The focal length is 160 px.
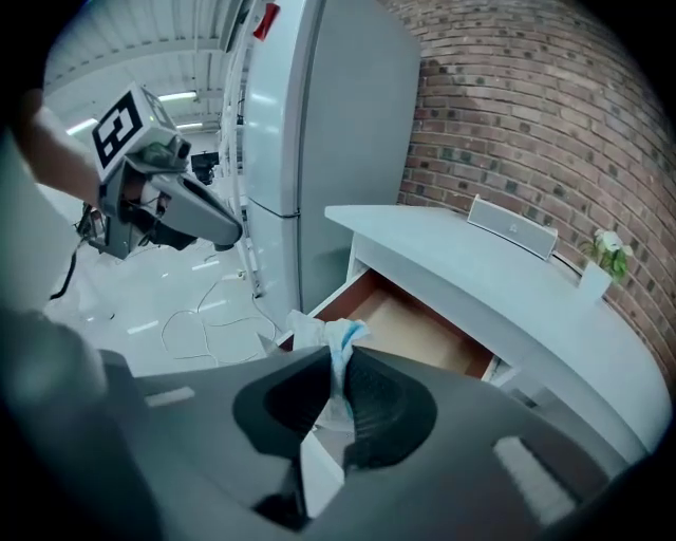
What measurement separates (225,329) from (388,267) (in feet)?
3.216

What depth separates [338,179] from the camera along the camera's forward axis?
1.390 ft

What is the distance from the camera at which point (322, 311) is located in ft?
0.980

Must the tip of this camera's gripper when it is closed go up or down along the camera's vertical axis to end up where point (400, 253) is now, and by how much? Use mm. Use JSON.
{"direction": "up", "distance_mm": 71}

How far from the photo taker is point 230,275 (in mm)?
1136

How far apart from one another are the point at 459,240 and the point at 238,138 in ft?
3.137

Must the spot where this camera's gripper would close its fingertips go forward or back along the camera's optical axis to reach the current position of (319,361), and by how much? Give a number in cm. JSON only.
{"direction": "back", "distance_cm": 2.0}

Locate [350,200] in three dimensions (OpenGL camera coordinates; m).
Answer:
(0.026, 0.225, -0.493)

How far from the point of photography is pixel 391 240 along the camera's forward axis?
0.171 meters

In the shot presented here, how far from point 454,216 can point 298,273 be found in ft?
1.766

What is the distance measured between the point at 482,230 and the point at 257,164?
0.671 metres

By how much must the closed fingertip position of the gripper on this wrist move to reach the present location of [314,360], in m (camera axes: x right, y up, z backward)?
(-0.009, 0.001, 0.024)

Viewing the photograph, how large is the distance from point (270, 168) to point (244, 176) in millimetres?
423

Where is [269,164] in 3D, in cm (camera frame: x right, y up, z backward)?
(-18.1, 26.5, -33.9)

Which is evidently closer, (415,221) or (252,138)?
(415,221)

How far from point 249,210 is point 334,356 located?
0.759 metres

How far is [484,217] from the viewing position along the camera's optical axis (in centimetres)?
32.5

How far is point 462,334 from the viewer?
10.88 inches

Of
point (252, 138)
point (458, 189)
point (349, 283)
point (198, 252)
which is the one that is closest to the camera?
point (349, 283)

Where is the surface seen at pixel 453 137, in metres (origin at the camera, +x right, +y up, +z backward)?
(0.440, 0.520, -0.444)

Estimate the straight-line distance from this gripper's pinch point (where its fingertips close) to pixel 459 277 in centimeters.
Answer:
12.2

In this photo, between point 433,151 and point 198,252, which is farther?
point 198,252

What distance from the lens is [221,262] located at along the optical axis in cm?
124.4

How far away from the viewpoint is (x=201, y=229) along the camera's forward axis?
12.5cm

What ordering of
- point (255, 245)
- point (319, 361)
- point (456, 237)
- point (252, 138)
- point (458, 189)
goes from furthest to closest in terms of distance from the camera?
1. point (255, 245)
2. point (458, 189)
3. point (252, 138)
4. point (456, 237)
5. point (319, 361)

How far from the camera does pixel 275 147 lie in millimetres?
295

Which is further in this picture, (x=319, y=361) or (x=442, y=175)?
(x=442, y=175)
